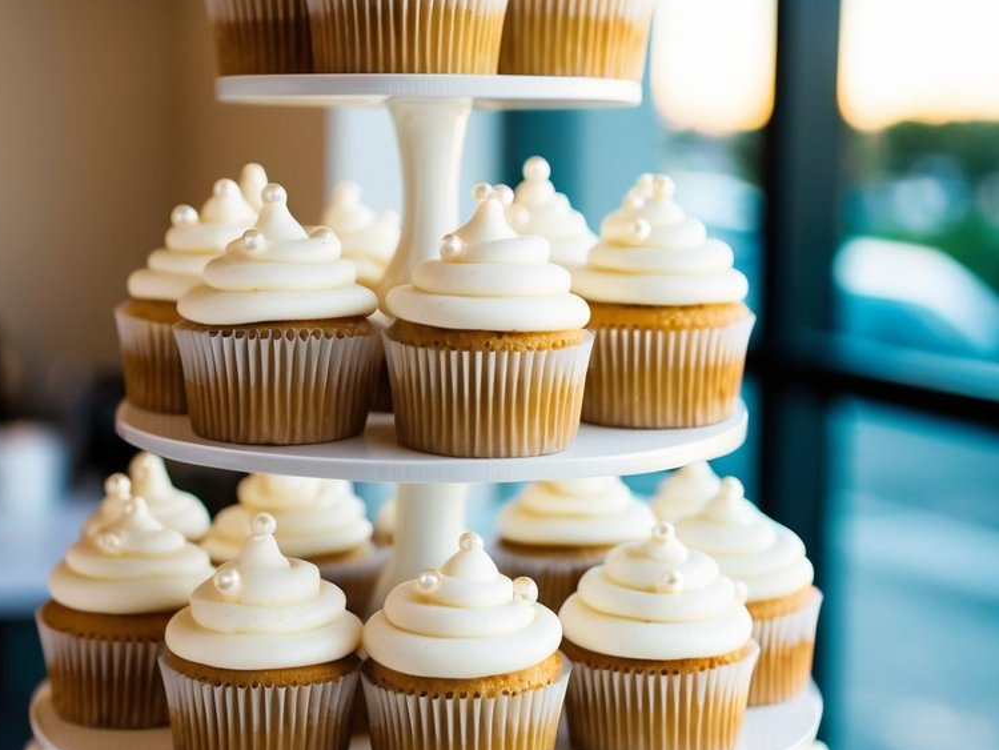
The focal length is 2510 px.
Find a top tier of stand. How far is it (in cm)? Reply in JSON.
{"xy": [428, 91], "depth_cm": 85.1}
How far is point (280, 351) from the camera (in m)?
0.859
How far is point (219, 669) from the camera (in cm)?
85.2
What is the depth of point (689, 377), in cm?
89.9
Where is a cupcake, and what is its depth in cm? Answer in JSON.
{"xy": [486, 344], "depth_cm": 84.5}
